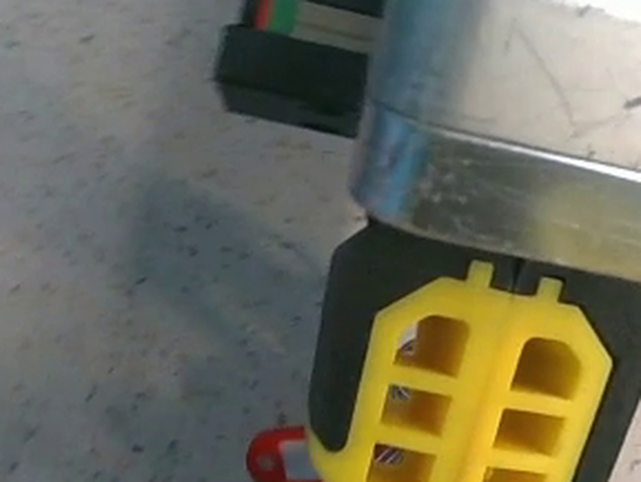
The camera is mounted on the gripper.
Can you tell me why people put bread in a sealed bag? A sealed bag helps stop the bread from drying out and going stale.
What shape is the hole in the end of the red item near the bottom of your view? Small and round.
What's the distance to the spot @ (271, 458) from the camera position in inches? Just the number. 11.0
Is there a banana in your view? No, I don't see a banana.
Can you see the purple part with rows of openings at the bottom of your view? The part with rows of openings is yellow, not purple.
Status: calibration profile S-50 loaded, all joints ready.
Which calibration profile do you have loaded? I have calibration profile S-50 loaded.
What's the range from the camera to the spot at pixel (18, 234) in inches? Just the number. 13.0
